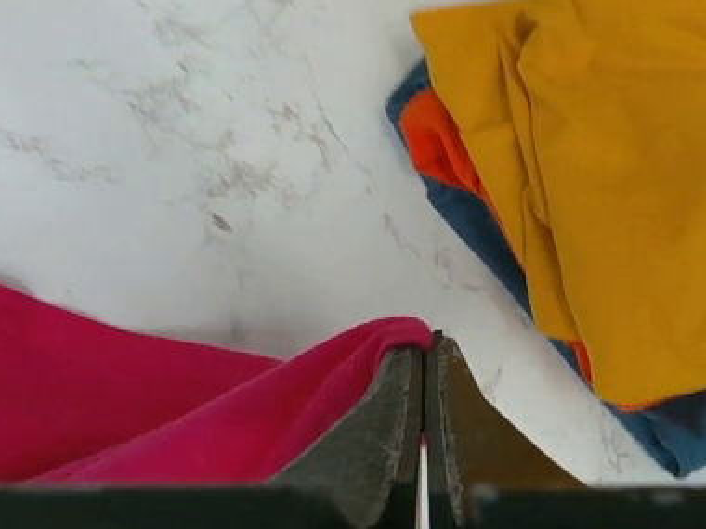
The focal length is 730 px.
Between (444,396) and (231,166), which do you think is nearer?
(444,396)

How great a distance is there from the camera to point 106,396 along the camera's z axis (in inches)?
14.92

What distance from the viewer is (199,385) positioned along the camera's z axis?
14.78 inches

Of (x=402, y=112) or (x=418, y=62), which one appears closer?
(x=402, y=112)

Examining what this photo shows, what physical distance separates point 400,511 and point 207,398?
12.36 inches

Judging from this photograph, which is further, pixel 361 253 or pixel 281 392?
pixel 361 253

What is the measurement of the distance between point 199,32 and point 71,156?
0.335 feet

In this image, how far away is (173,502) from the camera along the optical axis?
36 mm

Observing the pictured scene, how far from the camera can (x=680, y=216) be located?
11.86 inches

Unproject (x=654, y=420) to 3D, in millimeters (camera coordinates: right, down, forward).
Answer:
(148, 77, 343)

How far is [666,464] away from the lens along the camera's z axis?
0.352 metres

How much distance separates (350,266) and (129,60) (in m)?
0.180

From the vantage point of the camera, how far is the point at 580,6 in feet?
1.077

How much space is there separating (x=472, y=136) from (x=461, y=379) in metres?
0.241

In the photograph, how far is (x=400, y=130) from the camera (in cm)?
38.8

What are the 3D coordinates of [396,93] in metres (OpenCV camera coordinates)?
(0.025, -0.095, 0.402)

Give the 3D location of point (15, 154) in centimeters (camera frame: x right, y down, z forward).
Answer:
(-18.8, -6.2, 42.8)

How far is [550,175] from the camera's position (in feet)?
1.036

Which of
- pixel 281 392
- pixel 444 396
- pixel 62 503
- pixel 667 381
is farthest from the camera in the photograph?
pixel 667 381

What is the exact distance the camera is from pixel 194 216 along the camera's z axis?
411mm

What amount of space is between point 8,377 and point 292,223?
16.3 cm

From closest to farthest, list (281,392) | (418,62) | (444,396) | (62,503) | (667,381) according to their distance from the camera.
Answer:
1. (62,503)
2. (444,396)
3. (281,392)
4. (667,381)
5. (418,62)
